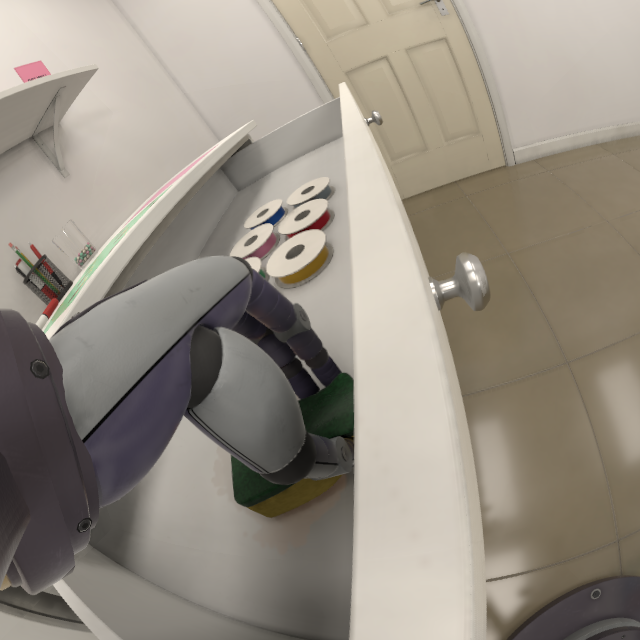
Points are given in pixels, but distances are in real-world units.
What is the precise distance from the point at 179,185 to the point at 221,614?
49.2 cm

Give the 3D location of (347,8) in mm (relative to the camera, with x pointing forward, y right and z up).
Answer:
(895, 128, 1454)

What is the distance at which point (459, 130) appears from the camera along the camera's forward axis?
131.7 cm

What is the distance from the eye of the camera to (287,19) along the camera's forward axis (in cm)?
94.6

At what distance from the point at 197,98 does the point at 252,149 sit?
3.279ft

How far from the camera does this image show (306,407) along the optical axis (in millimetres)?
185

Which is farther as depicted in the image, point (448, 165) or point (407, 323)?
point (448, 165)

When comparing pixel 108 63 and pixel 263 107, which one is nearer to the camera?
pixel 108 63

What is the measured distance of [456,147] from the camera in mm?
1391

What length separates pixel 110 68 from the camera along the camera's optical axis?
75.3cm

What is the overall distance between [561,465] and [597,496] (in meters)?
0.141

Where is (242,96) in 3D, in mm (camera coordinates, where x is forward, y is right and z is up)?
(1253, -400, 1153)

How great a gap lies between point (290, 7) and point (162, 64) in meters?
0.726

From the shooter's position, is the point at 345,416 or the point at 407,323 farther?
the point at 345,416

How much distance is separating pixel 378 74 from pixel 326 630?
175.5 cm

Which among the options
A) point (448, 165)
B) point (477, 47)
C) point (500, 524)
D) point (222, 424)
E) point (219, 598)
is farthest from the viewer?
point (448, 165)

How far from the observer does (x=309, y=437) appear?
11.0 cm

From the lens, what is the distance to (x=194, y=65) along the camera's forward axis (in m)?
1.099

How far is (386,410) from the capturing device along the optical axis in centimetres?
5.0

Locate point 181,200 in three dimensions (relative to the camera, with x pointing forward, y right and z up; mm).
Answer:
(429, -221, 191)

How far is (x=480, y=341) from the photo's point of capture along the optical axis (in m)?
0.902

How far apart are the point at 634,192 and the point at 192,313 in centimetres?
182.7

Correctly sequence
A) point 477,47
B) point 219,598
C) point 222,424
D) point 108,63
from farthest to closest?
1. point 477,47
2. point 108,63
3. point 219,598
4. point 222,424
